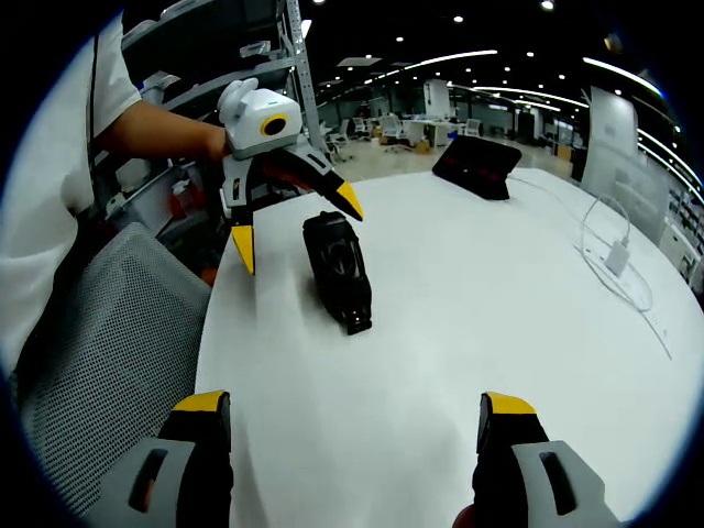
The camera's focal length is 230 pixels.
Need depth of the spot at pixel (482,221) from the camera.
Options: 21.5 cm | 14.5 cm | 47.8 cm | 32.1 cm
Answer: 32.1 cm
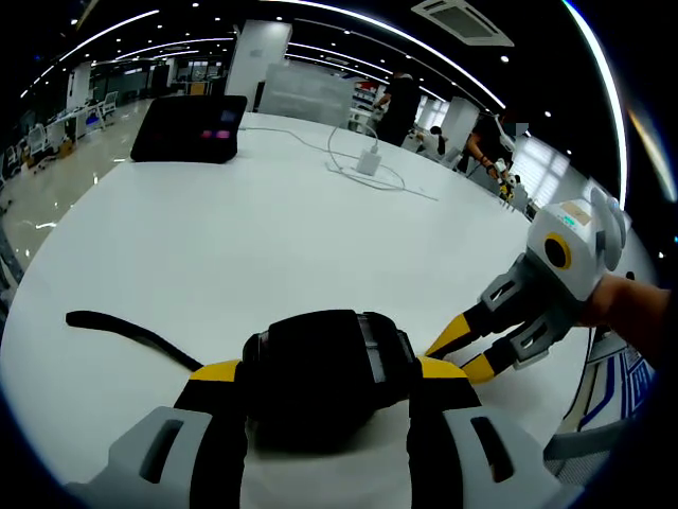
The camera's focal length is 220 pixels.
Need depth of the spot at pixel (377,442) from the camera.
Options: 20.9 cm | 11.7 cm
Answer: 11.7 cm
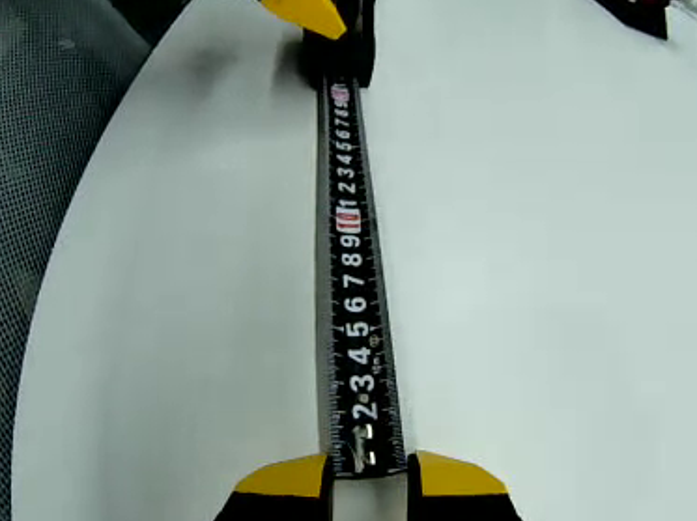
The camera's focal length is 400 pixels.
Need depth of the spot at pixel (326,90) from the camera.
Options: 22.9 cm | 49.9 cm | 10.5 cm
Answer: 22.9 cm
